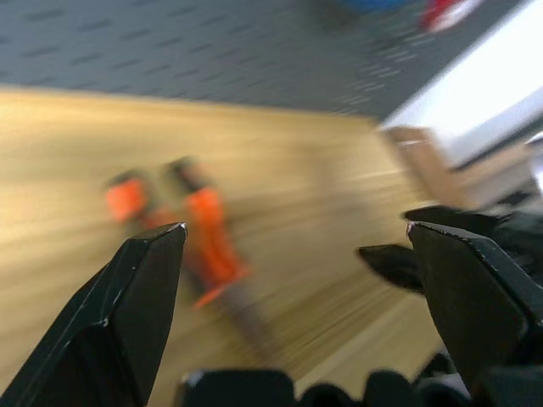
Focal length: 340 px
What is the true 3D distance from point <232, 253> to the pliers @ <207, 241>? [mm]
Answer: roughly 21 millimeters
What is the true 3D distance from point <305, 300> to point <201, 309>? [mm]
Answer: roughly 87 millimeters
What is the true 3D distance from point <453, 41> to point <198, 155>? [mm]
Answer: roughly 348 millimeters
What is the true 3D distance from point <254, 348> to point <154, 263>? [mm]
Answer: roughly 152 millimeters
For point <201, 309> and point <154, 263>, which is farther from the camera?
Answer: Point <201, 309>, I'd say.
